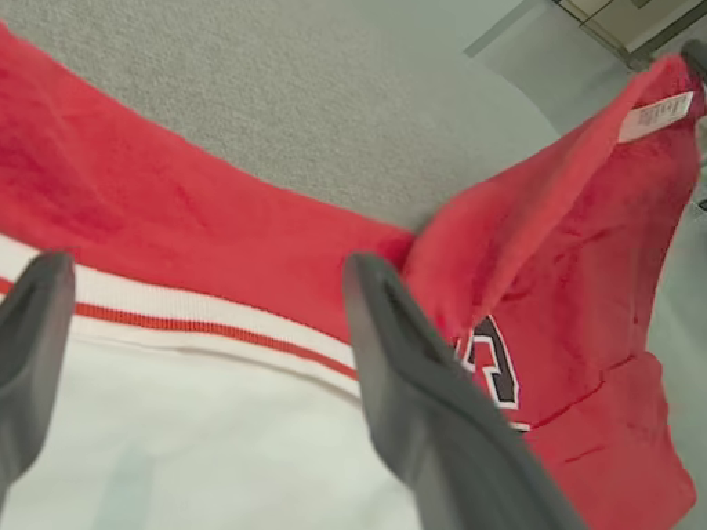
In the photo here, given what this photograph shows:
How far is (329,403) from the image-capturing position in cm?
18.0

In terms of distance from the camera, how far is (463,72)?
1.758 feet

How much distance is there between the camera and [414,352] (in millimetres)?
93

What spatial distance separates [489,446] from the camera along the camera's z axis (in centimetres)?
8.2

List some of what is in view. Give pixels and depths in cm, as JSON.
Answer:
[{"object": "sleeve", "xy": [130, 482], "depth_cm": 13.9}]

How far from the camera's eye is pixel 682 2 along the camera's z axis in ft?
12.05

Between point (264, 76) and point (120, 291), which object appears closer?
point (120, 291)

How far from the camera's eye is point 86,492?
5.17 inches

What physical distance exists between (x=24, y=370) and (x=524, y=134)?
20.82 inches

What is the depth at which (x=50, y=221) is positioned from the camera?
5.61 inches

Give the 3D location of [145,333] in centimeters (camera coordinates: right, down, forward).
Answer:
(-4.7, 1.6, 15.0)

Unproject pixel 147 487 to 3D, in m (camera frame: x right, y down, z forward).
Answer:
(-0.044, 0.049, 0.141)

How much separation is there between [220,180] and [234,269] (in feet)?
0.10

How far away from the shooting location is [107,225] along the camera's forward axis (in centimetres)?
15.5

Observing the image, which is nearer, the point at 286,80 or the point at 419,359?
the point at 419,359

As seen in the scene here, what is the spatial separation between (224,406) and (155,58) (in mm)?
136

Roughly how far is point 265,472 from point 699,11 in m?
4.17

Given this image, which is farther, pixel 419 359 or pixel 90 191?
pixel 90 191
